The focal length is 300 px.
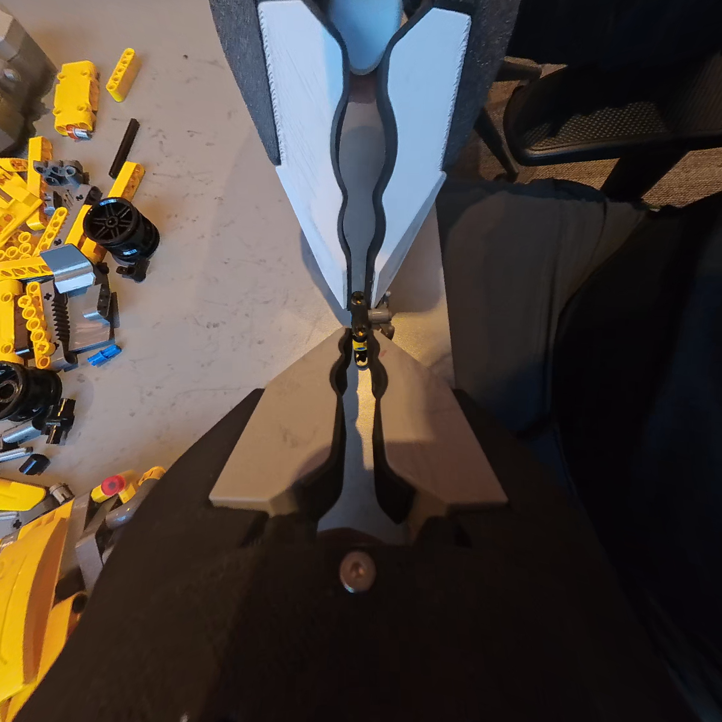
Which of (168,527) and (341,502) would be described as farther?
(341,502)

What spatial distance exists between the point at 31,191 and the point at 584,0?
0.356 metres

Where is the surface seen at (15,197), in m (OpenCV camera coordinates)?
(-0.209, -0.099, 0.184)

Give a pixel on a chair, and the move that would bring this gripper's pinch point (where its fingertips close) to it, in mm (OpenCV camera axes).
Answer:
(609, 129), offset (195, -167, 85)

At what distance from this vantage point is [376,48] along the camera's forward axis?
113 millimetres

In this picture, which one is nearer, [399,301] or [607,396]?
[399,301]

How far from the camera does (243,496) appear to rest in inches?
2.57

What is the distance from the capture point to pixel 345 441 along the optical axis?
0.158 meters

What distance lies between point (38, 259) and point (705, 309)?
1.213 ft

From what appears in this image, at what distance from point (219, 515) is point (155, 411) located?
0.133 m

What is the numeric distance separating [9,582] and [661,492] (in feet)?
0.983

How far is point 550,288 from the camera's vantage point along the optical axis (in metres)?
0.259

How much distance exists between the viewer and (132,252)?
18.2 centimetres

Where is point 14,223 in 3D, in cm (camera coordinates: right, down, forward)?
(-21.2, -8.4, 18.5)

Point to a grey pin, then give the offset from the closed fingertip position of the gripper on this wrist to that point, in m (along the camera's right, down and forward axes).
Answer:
(381, 314), offset (0.010, -0.007, -0.009)

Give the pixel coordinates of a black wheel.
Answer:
[117, 226]

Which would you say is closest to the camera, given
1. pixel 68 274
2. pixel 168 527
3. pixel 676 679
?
pixel 168 527

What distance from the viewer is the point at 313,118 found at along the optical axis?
4.09 inches

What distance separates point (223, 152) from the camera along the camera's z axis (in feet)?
0.671

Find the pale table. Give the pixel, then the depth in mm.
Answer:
(219, 297), 180 mm

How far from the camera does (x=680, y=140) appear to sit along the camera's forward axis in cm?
23.5
